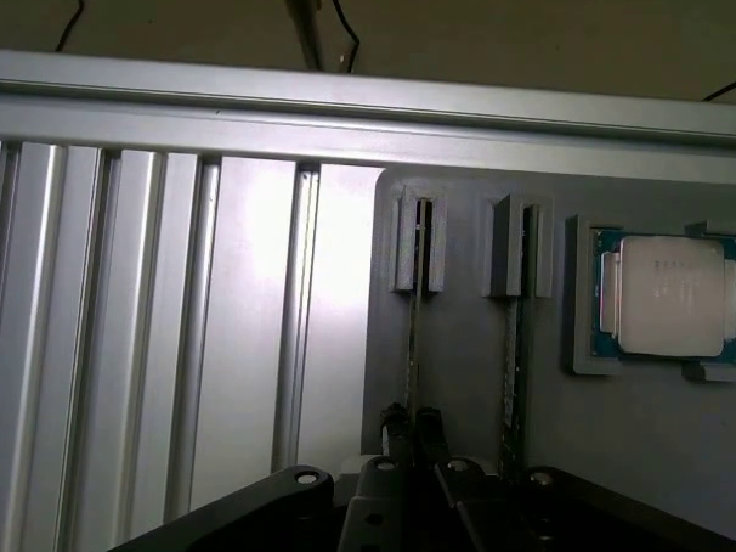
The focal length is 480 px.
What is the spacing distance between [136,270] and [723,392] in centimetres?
22.7

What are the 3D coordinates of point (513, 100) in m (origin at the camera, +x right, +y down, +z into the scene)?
(0.058, -0.070, 0.192)

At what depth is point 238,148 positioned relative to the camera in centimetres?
18.9

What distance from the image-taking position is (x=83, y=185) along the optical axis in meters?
0.188

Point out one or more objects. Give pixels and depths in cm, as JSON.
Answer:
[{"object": "grey holder", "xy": [468, 350], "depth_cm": 17.5}, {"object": "ram", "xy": [413, 338], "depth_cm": 16.8}, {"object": "silver chip", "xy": [664, 289], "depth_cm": 16.5}]

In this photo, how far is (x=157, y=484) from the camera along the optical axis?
179mm

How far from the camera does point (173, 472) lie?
7.12 inches

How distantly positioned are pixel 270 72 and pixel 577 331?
15.3cm

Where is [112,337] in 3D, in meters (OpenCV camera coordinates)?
(-0.099, 0.024, 0.183)

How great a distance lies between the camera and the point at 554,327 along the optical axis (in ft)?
0.576

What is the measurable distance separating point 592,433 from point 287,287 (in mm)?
126

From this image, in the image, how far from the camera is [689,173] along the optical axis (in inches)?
7.44

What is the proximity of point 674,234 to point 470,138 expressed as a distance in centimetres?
8.4

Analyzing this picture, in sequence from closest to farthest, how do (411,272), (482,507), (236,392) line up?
(482,507) → (411,272) → (236,392)

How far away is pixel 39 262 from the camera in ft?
0.607

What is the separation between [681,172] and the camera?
7.44 inches

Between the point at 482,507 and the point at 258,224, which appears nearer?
the point at 482,507

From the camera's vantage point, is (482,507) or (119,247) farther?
(119,247)
